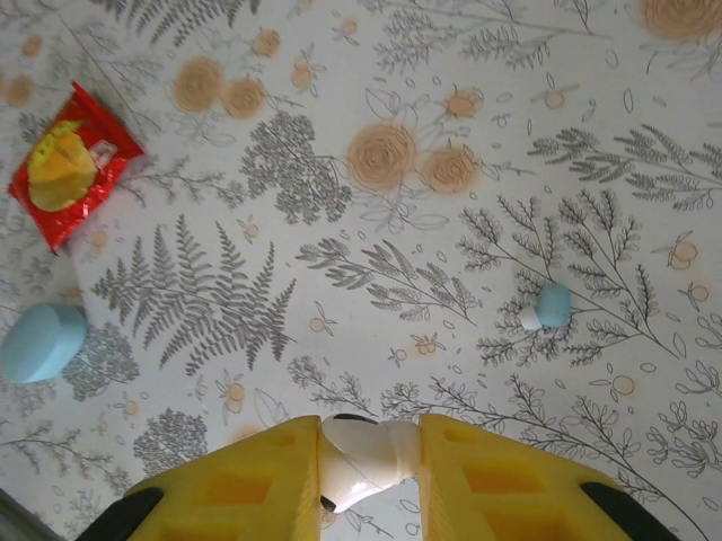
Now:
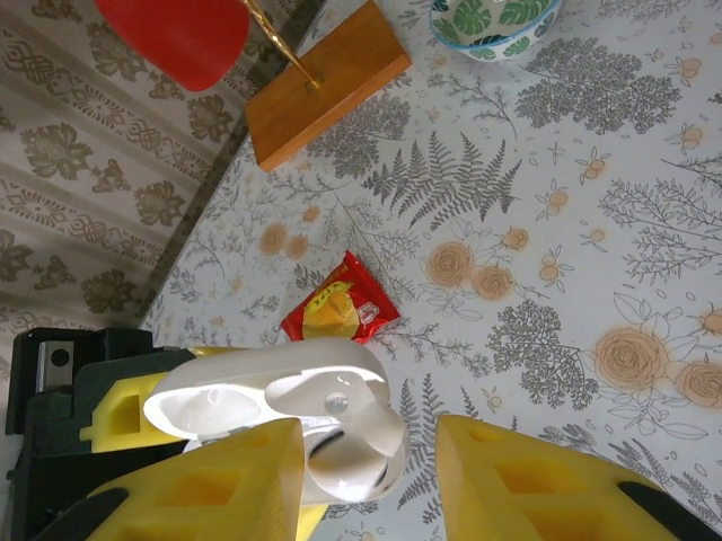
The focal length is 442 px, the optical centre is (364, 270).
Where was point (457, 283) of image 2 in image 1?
[206, 106]
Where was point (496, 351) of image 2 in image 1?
[251, 175]
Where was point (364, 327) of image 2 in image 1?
[102, 172]
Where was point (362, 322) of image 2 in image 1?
[98, 167]
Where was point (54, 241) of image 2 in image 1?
out of view
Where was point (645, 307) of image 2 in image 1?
[395, 99]
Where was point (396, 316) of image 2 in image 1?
[139, 153]
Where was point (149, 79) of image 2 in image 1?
out of view
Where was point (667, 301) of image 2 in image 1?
[415, 90]
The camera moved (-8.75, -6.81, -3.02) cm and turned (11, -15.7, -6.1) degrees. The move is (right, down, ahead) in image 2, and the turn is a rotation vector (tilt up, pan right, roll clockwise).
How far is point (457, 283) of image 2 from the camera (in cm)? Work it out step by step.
In image 1: (206, 106)
Lens distortion: small
Corrected for the turn = (206, 106) rotated by (-11, 15.7, 6.1) degrees = (350, 195)
Parallax in x = 350 - 457 = -107 px
Pixels from centre = 350 - 364 = -14 px
Depth = (focal length * move right - pixels from centre * move ahead) / parallax = (442 * (-8.75) - (-14) * (-3.02)) / (-107) = (-3867.5 - 42.28) / (-107) = -3909.78 / (-107) = 36.5 cm
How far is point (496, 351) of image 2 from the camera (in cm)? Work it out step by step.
In image 1: (251, 175)
Lens distortion: small
Corrected for the turn = (251, 175) rotated by (-11, 15.7, 6.1) degrees = (381, 259)
Parallax in x = 381 - 496 = -115 px
Pixels from centre = 381 - 364 = 17 px
Depth = (focal length * move right - pixels from centre * move ahead) / parallax = (442 * (-8.75) - 17 * (-3.02)) / (-115) = (-3867.5 - (-51.34)) / (-115) = -3816.16 / (-115) = 33.2 cm
